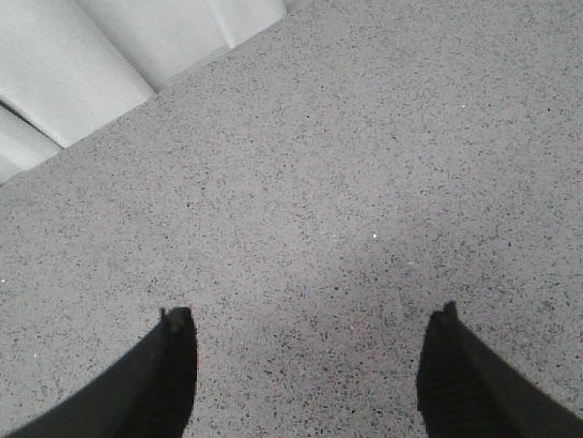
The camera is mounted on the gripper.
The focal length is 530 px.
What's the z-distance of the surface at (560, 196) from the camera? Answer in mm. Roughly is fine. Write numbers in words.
Three hundred ninety-nine millimetres.
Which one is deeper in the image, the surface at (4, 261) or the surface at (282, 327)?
The surface at (4, 261).
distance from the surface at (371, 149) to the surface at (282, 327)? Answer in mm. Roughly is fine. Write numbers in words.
One hundred sixty-eight millimetres.
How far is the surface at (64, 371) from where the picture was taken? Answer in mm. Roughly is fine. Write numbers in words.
Four hundred forty-one millimetres.
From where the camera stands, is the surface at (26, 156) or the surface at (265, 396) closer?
The surface at (265, 396).
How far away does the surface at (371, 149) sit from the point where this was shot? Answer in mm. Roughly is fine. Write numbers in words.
Four hundred fifty-four millimetres.
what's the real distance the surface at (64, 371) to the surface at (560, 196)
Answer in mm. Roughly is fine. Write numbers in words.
Four hundred fourteen millimetres.
